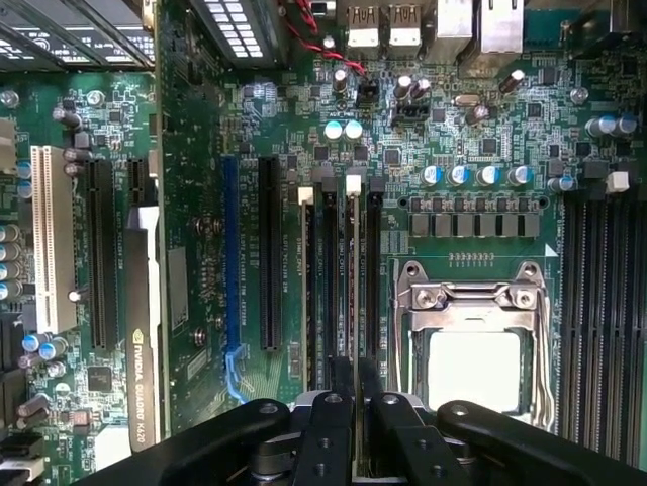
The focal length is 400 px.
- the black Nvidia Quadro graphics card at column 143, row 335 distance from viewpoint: 12 centimeters.
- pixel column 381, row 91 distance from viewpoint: 19 centimeters.
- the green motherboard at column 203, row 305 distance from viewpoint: 15 centimeters.
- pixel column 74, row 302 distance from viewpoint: 19 centimeters.
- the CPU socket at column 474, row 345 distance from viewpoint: 19 centimeters.
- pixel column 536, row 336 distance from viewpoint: 19 centimeters.
